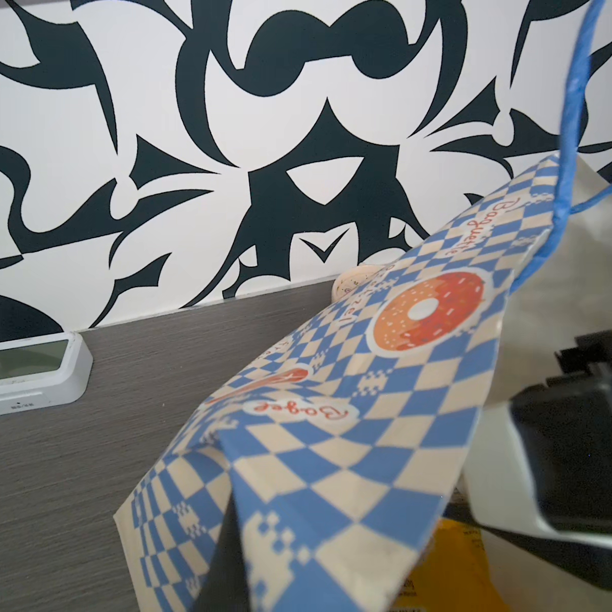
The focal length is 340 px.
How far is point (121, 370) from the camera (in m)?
0.459
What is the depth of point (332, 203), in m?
0.536
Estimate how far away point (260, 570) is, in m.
0.062
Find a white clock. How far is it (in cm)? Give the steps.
Pixel: (30, 373)
Edge pixels: (17, 340), (28, 410)
Apparent size = √((28 − 17)² + (410 − 340)²) = 71 px
Actual size ≈ 8.5 cm
Depth = focal length × actual size ÷ apparent size = 340 × 8.5 ÷ 71 = 40.7 cm
